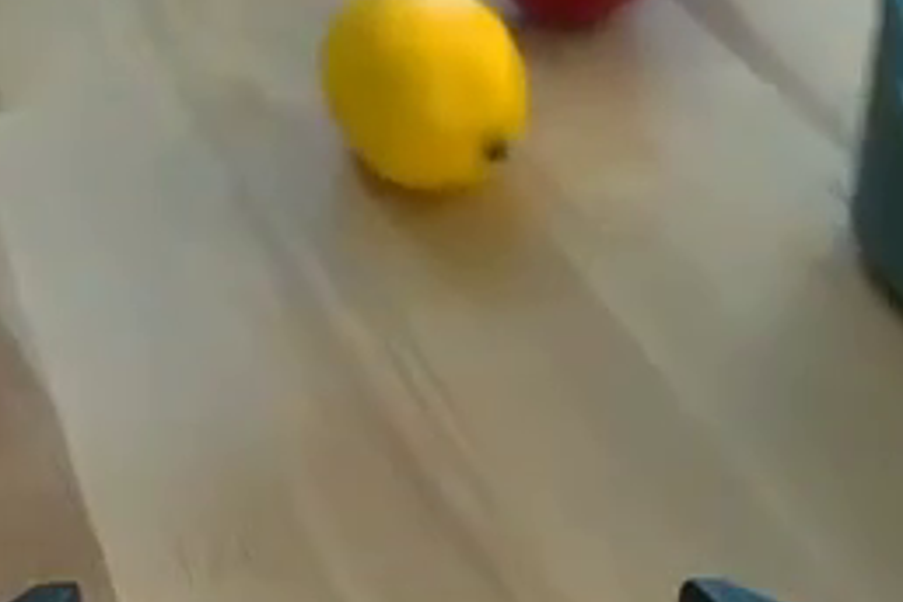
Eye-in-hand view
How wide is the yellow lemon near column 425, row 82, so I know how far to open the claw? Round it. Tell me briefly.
Somewhere near 6 cm.
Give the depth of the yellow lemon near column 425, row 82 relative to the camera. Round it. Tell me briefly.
That's 28 cm.
